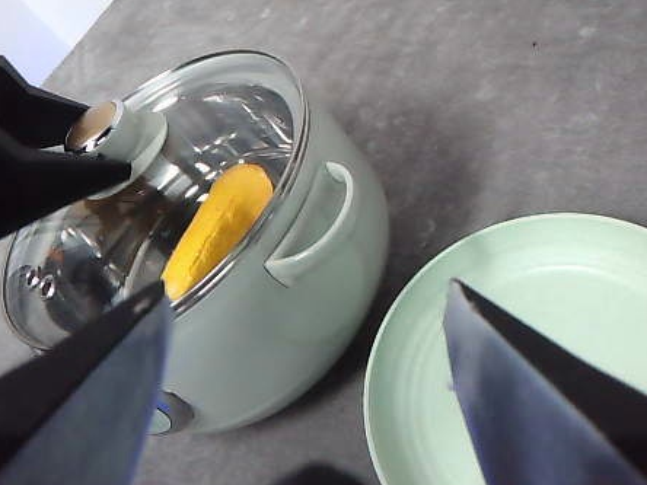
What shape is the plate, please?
The plate is round with a raised rim.
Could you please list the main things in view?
A pot with a clear lid, a long yellow item, a plate, a grey surface and parts of the gripper are in view.
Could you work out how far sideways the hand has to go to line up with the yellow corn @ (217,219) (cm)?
left by 6.2 cm
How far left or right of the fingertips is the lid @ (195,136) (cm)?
left by 8.7 cm
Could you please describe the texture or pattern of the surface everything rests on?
The surface has a mottled, cloudy pattern in shades of grey.
